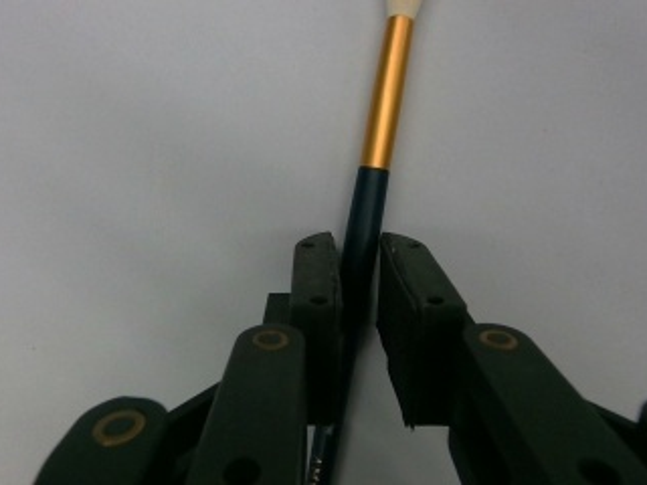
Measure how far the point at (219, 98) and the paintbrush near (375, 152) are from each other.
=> roughly 1.7 inches
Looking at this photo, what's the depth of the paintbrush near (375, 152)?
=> roughly 4.4 inches
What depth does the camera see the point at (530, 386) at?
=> roughly 2.4 inches
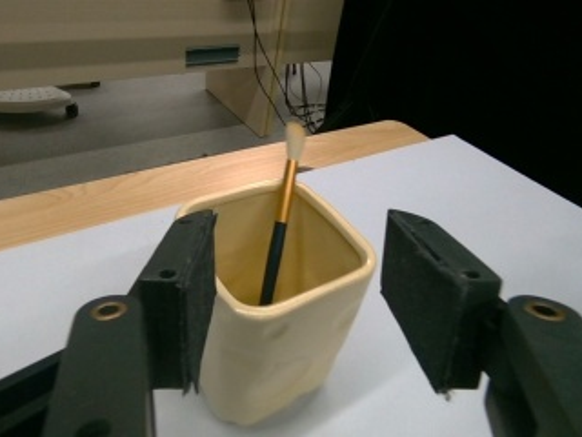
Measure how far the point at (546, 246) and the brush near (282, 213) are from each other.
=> roughly 12.6 inches
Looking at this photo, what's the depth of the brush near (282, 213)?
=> roughly 8.6 inches
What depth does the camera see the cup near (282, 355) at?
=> roughly 7.1 inches
